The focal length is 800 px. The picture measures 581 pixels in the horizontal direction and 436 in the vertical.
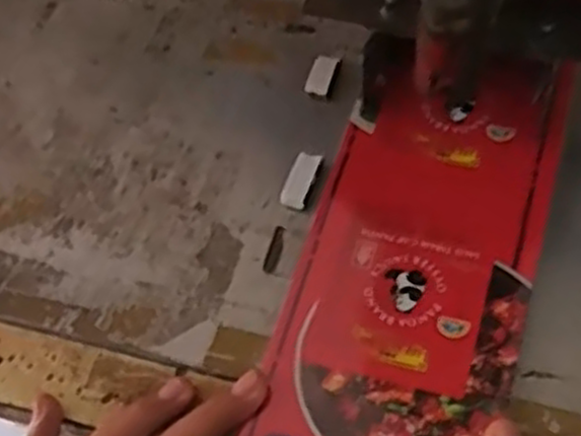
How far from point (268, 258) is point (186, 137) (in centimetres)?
8.6

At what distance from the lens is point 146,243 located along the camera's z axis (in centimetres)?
38.6

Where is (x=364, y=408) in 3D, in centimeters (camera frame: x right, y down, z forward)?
(3.1, 7.9, 32.4)

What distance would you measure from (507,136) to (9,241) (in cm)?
24.5

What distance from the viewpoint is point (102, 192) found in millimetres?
405

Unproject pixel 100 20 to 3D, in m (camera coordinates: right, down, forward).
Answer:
(-0.104, -0.109, 0.468)

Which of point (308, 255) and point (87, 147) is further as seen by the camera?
point (87, 147)

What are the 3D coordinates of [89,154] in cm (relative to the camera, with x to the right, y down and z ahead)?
(-9.9, -3.1, 41.7)

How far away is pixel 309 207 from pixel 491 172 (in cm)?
8.9

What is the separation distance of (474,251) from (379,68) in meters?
0.109

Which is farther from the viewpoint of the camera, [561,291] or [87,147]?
[87,147]

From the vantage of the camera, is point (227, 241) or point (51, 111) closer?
point (227, 241)

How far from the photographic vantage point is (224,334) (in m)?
0.353

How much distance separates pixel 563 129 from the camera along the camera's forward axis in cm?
38.4

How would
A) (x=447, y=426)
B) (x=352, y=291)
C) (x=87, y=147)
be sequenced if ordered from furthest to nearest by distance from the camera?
(x=87, y=147), (x=352, y=291), (x=447, y=426)

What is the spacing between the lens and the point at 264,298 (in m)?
0.360

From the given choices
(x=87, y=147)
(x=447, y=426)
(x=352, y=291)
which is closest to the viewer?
(x=447, y=426)

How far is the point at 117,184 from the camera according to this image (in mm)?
406

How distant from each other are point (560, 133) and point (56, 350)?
25.7 centimetres

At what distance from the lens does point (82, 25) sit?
1.537 ft

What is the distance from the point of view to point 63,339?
1.202 feet

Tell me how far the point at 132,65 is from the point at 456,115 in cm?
17.7

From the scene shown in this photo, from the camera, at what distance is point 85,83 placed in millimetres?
443
